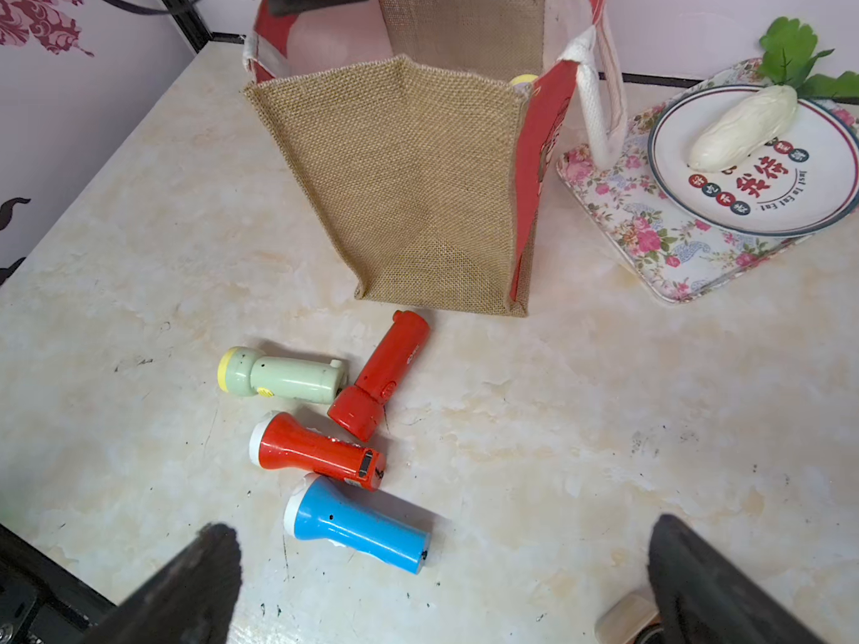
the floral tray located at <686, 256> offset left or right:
Right 24.6 cm
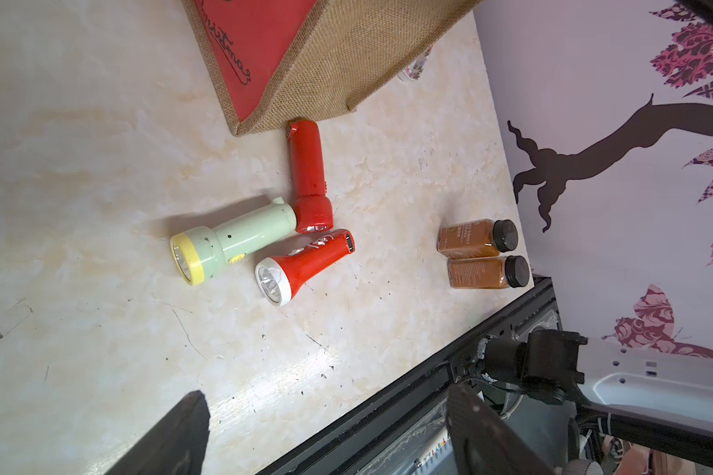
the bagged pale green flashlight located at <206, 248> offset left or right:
Left 10.2 cm
